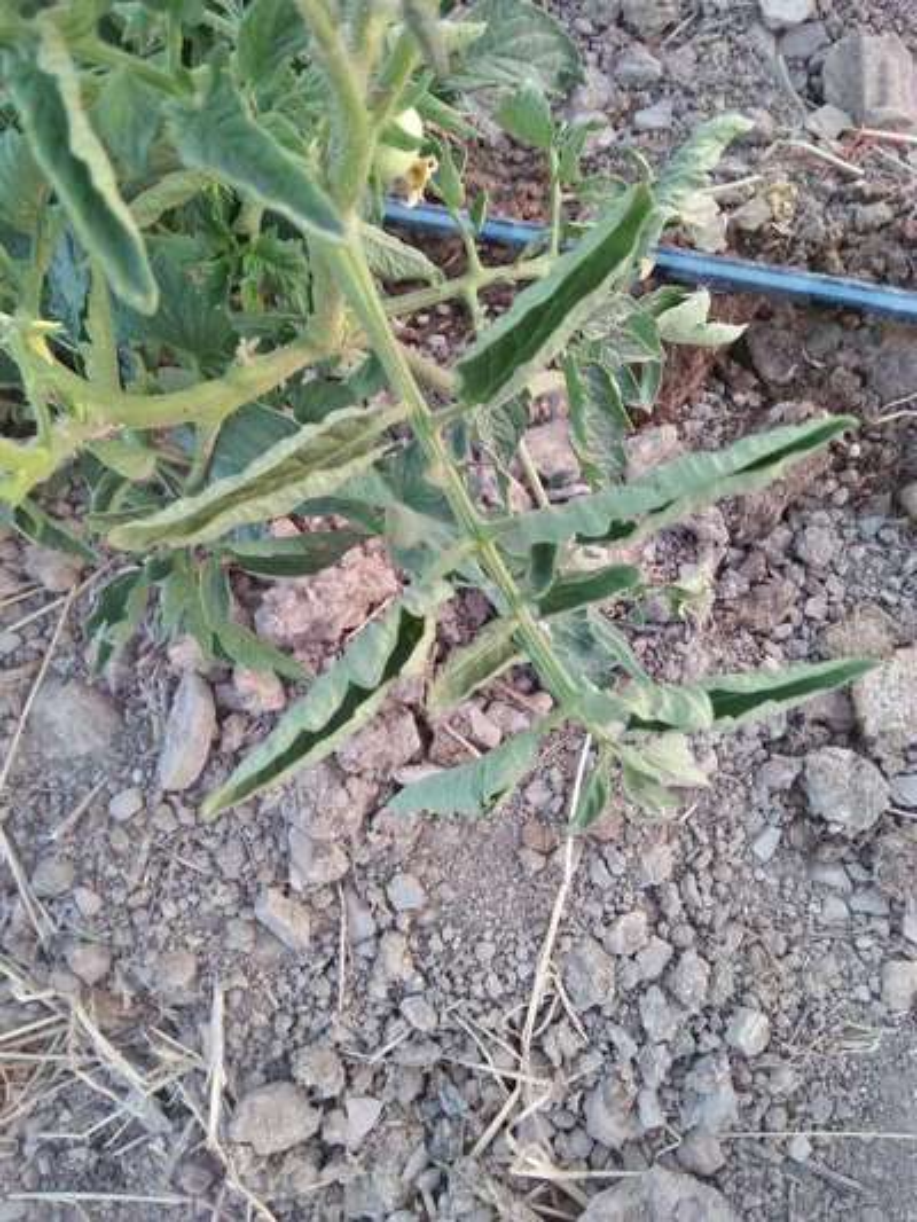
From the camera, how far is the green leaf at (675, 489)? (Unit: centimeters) The green leaf at (675, 489) sits about 71.0 cm away.
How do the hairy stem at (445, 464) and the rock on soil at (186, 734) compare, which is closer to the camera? The hairy stem sits closer.
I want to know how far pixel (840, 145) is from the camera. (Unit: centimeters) Maybe 124.4 cm.
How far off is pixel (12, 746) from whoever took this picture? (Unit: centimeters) Somewhere near 109.8 cm.
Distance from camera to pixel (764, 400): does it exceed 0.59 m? Yes
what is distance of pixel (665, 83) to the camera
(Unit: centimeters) About 126.1 cm.
